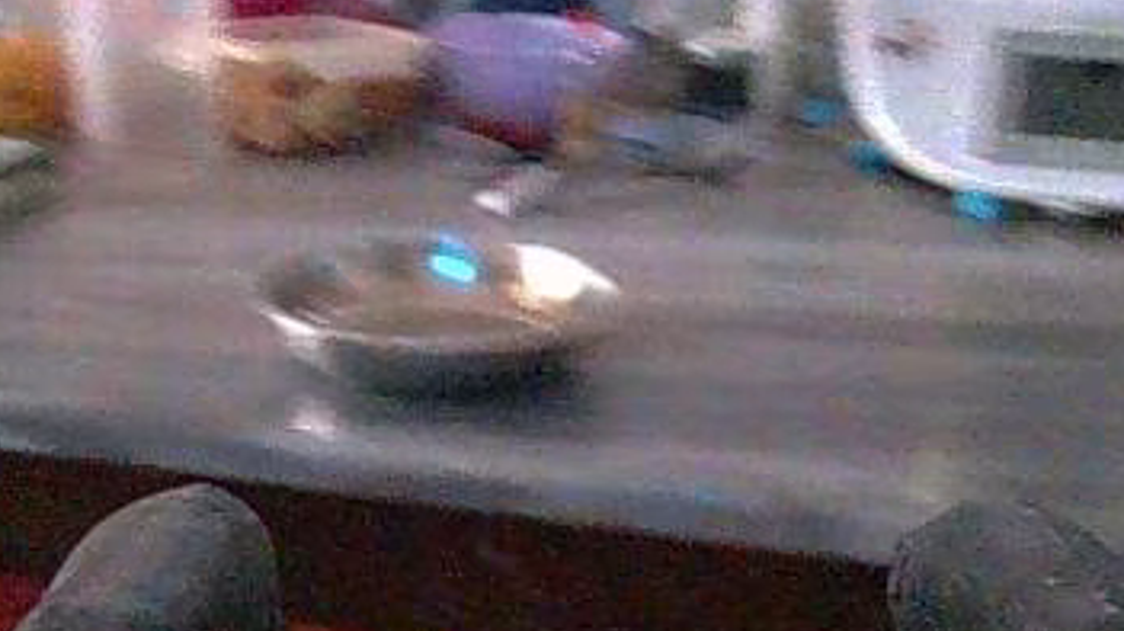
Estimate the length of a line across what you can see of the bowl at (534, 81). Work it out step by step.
True size ≈ 10.3 cm
Opposite edges: (440, 81), (603, 81)
Apparent size = 603 - 440 = 163 px
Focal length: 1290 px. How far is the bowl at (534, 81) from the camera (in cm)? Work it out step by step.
Depth = focal length · true size / apparent size = 1290 · 10.3 / 163 = 81.5 cm
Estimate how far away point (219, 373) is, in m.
0.449
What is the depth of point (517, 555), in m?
0.381
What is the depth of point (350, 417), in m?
0.419
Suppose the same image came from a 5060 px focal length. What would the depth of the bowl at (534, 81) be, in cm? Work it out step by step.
Depth = focal length · true size / apparent size = 5060 · 10.3 / 163 = 319.7 cm
